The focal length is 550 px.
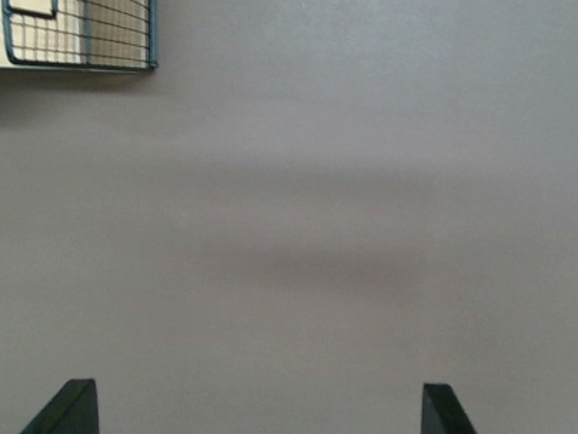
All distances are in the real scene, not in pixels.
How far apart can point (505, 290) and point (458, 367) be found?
100 mm

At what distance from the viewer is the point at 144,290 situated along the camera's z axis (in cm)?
61.7

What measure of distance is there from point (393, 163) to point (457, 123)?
0.074 m

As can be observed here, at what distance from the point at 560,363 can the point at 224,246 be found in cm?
38.2

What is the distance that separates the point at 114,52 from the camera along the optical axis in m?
0.487

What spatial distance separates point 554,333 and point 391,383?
7.15 inches

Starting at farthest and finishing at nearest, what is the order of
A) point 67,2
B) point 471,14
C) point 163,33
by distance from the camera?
1. point 163,33
2. point 471,14
3. point 67,2

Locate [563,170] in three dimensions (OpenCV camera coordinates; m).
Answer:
(0.273, -0.046, 0.539)

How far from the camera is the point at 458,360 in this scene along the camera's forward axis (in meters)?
0.600

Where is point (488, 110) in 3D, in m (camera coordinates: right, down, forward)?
(0.196, -0.104, 0.532)

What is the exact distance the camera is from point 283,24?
53.2 centimetres

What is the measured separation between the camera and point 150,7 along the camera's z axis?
0.531 metres

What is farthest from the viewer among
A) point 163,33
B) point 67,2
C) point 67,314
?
point 67,314

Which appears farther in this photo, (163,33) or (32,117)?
(32,117)

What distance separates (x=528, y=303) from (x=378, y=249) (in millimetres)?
168

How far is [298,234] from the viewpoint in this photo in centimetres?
58.3

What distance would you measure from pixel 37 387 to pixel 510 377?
54.1 cm

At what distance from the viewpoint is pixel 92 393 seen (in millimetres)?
150

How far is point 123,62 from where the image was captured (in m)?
0.513

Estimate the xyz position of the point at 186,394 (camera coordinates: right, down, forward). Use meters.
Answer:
(-0.118, 0.204, 0.645)

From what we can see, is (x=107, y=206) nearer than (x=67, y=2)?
No

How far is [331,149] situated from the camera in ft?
1.828
